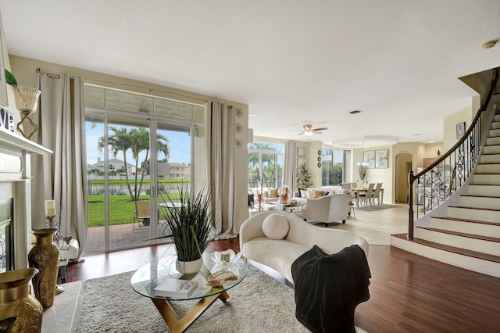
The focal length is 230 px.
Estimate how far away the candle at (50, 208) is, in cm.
230.3
